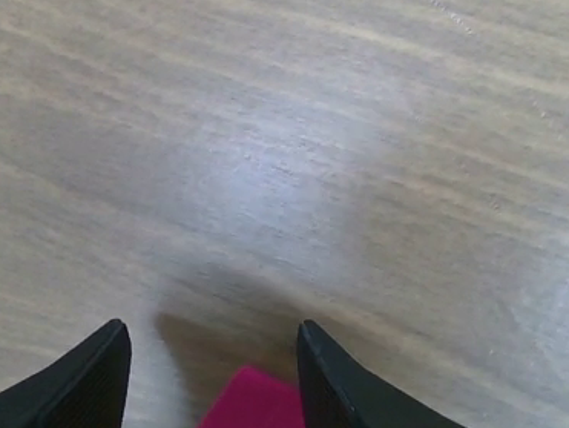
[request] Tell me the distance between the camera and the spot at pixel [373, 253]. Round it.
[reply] 15cm
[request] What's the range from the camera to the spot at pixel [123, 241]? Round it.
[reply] 16cm
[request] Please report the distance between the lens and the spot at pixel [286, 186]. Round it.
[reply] 15cm
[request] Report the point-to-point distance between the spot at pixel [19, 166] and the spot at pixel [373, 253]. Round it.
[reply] 10cm
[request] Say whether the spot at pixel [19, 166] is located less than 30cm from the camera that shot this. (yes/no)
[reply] Yes
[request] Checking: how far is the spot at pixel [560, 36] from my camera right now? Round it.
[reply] 14cm
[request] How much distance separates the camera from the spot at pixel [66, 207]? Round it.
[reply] 16cm
